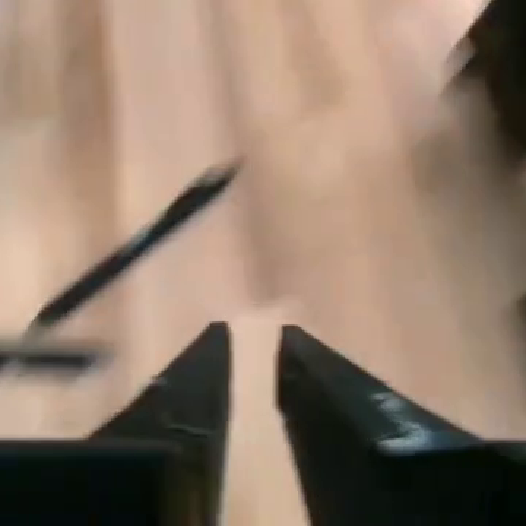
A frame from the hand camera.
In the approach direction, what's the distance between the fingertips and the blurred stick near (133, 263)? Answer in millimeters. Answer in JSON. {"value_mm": 148}
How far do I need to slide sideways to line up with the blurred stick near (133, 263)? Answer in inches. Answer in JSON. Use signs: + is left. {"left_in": 2.1}
